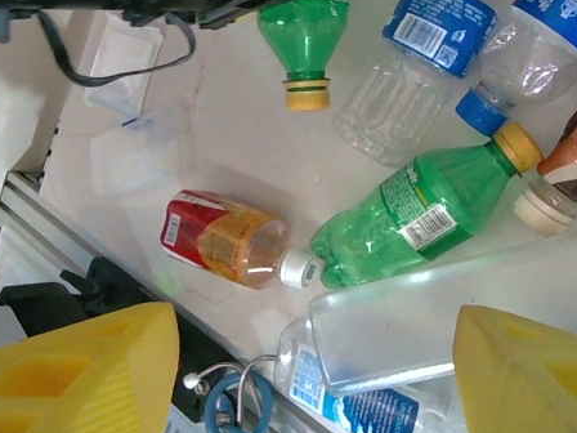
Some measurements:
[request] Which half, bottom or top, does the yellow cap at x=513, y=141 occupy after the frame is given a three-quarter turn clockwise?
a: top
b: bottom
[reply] a: top
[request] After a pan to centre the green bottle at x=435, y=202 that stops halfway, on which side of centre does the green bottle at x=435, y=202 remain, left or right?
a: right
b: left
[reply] a: right
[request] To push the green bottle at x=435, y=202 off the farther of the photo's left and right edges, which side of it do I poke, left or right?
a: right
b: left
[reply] a: right
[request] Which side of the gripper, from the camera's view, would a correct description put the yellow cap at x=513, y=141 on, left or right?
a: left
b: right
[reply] b: right
